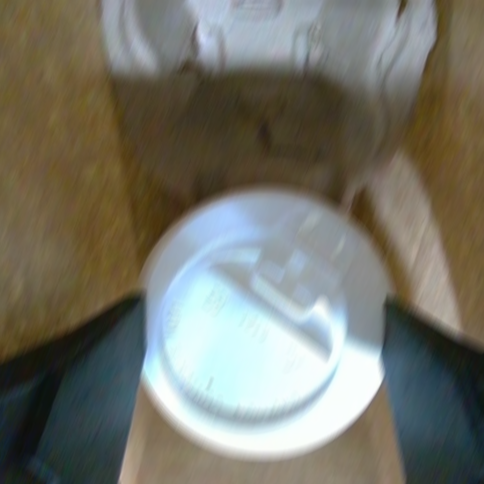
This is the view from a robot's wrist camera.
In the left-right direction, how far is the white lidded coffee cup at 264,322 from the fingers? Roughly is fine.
The left-right offset of the white lidded coffee cup at 264,322 with respect to the end effector is 1 millimeter to the right.
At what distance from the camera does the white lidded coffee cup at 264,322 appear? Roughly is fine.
The z-distance from the camera to the white lidded coffee cup at 264,322 is 141 millimeters.
